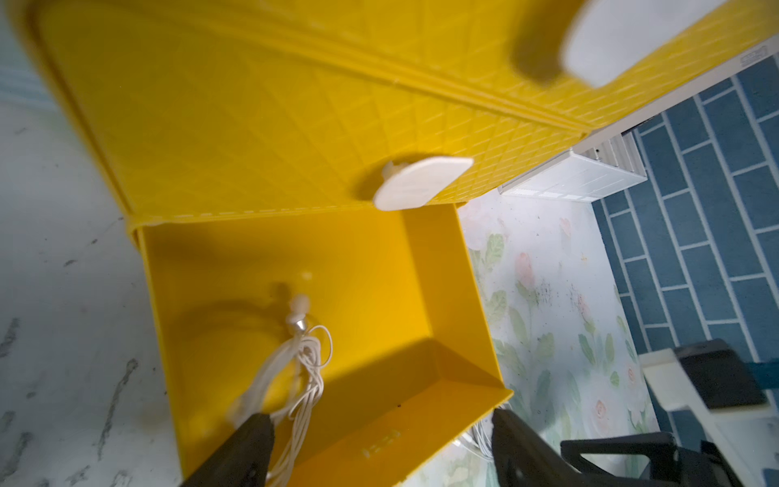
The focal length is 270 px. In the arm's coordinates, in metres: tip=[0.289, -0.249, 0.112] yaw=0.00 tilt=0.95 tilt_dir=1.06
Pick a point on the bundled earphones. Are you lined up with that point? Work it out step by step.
Bundled earphones: pixel (303, 362)
Going straight down, the gripper lands at: (294, 389)
Offset right in the image ≈ 0.001 m
Offset up in the image ≈ 0.015 m
Image right, in the arm's axes = (cos(yaw), sin(yaw)) = (cos(0.00), sin(0.00)) = (1.000, 0.000)
Image up, in the arm's axes = (-sin(yaw), cos(yaw)) = (0.000, 1.000)
Move = offset right × image right + offset up × image up = 0.001 × (1.000, 0.000) + 0.015 × (0.000, 1.000) = (0.001, 0.015) m
Target = tip + move = (0.289, -0.249) + (0.001, 0.015) = (0.290, -0.234) m
Distance to move = √(0.001² + 0.015²) = 0.015 m
Lined up (within 0.02 m)? 0.015 < 0.02, so yes
